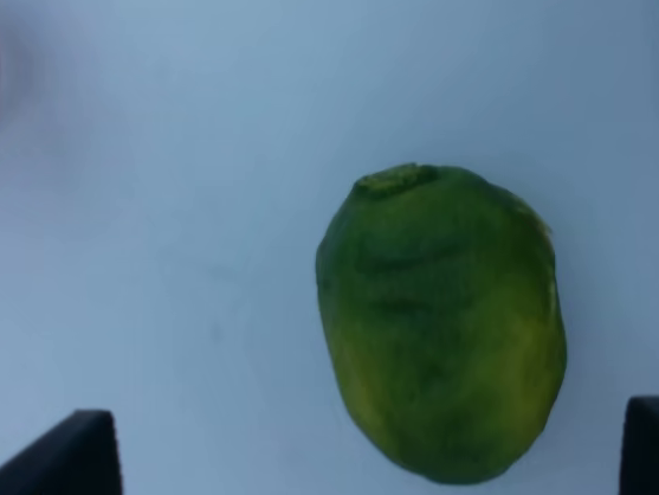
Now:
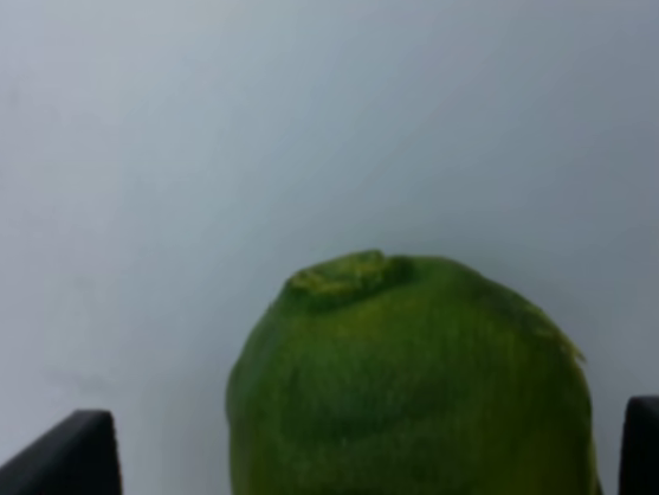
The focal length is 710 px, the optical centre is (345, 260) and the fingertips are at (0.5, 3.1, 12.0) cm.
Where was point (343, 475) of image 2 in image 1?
[394, 291]
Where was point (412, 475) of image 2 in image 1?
[435, 291]
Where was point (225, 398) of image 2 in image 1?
[315, 264]
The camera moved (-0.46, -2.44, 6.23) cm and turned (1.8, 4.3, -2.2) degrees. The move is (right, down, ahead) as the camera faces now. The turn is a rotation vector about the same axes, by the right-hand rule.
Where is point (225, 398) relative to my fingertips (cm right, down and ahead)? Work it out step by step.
Same point in image 1: (315, 264)
Lens distortion: small
Without the rotation = (315, 264) rotated by (-1.8, -4.3, 2.2) degrees = (261, 284)
Shift in y = 284 − 398 = -114 px
Pixels from centre = 284 − 260 = 24 px
Depth = (focal length × move down − pixels from centre × move ahead) ÷ shift = (710 × (-2.44) − 24 × 6.23) ÷ (-114) = (-1732.4 − 149.52) ÷ (-114) = -1881.92 ÷ (-114) = 16.5 cm
Right of the camera = (x − centre x) × depth ÷ focal length = (225 − 345) × 16.5 ÷ 710 = -2.8 cm
Down from the camera = (y − centre y) × depth ÷ focal length = (398 − 260) × 16.5 ÷ 710 = 3.2 cm
From the fingertips = (right, down, depth) − fingertips = (-2.8, 3.2, 16.5) − (0.5, 3.1, 12.0) = (-3.3, 0.1, 4.5) cm
If I closed now, would that point be between the fingertips? no
